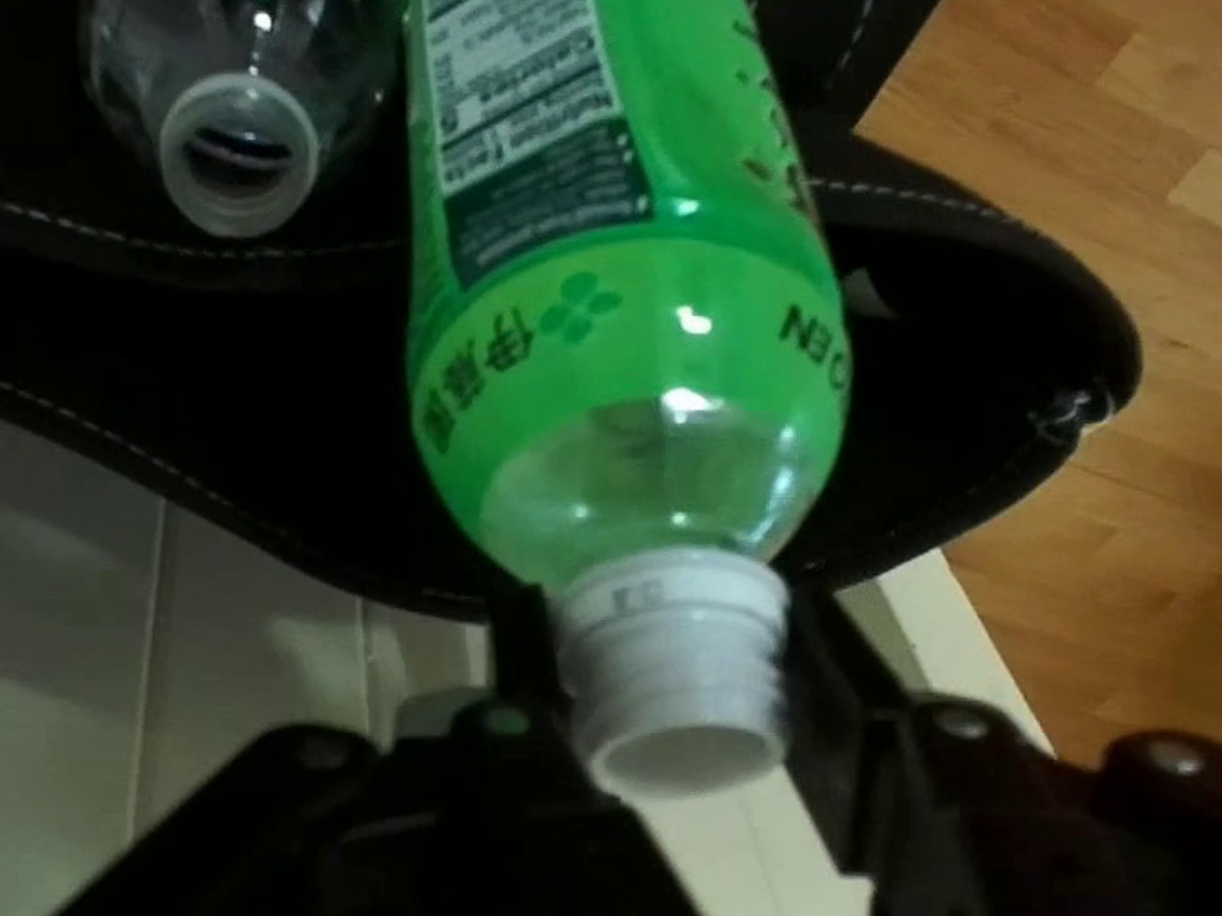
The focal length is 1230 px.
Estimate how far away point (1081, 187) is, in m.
1.120
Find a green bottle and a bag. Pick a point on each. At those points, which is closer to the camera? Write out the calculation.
Green bottle: at (627, 305), depth ≈ 15.5 cm
Bag: at (138, 321), depth ≈ 29.5 cm
Depths: 15.5 < 29.5
Answer: green bottle
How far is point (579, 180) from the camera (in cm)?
16.4
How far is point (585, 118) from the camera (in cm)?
17.0
